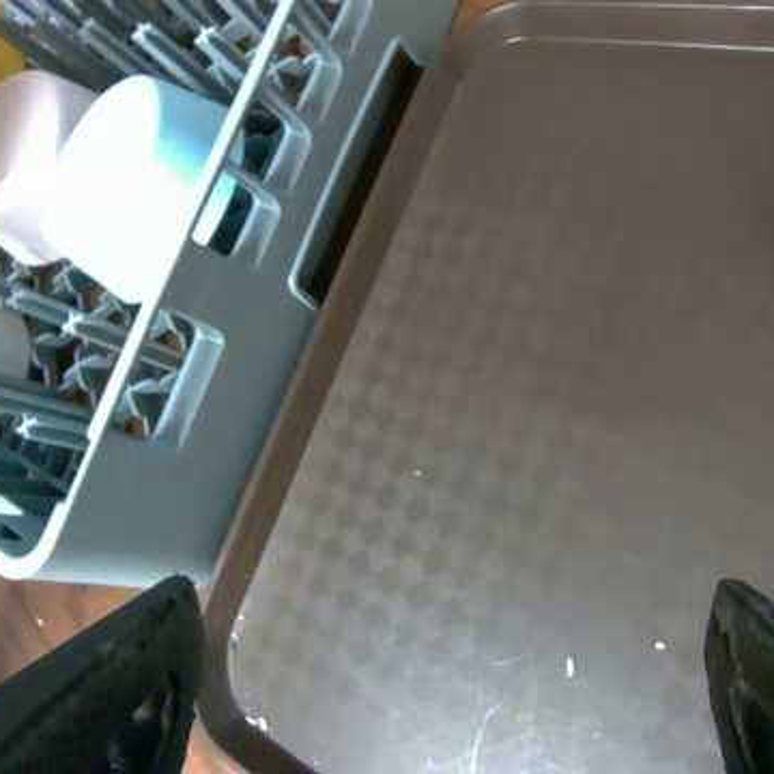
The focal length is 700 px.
Q: What's the distance from the claw tips to the brown tray at (706, 310) in inches?
A: 9.4 inches
Q: sideways move needed to align with the grey dish rack at (80, 482) in inches?
A: left: 6.1 inches
Q: What depth would a depth sensor at the camera report for the grey dish rack at (80, 482) in inches?
A: 11.5 inches
